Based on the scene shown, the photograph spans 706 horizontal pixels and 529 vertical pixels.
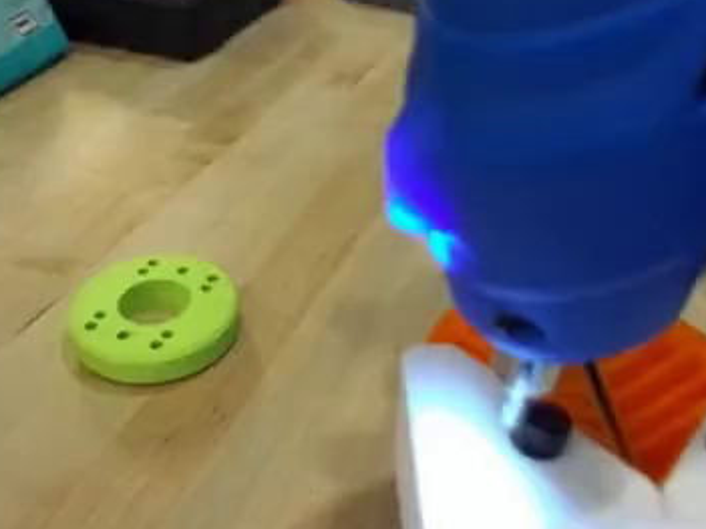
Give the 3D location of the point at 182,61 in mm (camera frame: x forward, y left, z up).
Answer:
(710, 163, 195)

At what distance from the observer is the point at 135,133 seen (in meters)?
0.591

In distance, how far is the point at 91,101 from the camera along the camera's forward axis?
2.079ft

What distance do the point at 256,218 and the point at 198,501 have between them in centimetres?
22.3

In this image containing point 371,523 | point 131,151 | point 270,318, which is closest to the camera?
point 371,523

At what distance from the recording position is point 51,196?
1.688 ft

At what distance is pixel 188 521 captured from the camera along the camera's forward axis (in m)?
0.317

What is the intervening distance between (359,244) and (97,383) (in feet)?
0.606

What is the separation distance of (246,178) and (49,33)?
0.283 meters

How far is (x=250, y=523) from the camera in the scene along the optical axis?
1.038 feet

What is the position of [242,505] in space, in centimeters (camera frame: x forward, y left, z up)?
(32.3, 4.8, -10.6)

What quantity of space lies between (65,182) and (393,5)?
47.8 centimetres

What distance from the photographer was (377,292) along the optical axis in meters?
0.443

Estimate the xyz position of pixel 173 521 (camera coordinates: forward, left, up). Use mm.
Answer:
(316, 76, -110)

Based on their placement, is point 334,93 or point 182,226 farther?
point 334,93

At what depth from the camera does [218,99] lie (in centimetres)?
64.7

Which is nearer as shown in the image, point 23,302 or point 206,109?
point 23,302

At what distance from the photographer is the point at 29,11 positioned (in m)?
0.661

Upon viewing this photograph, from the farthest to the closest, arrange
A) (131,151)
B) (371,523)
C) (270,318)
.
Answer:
(131,151) > (270,318) > (371,523)

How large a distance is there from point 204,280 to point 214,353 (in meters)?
0.047

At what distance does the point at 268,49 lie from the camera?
747 mm

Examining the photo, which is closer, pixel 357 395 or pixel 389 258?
pixel 357 395

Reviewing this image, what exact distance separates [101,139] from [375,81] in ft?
0.840
